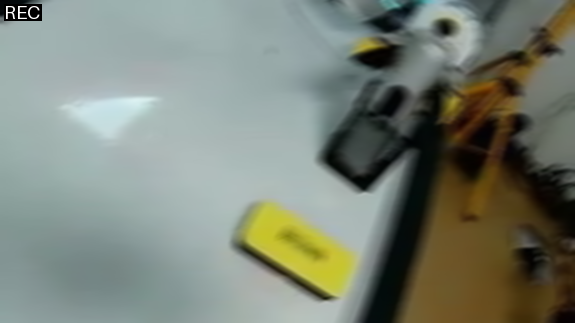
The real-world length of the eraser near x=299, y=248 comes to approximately 11.7 cm.
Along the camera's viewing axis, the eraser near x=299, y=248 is 36.6 cm out.
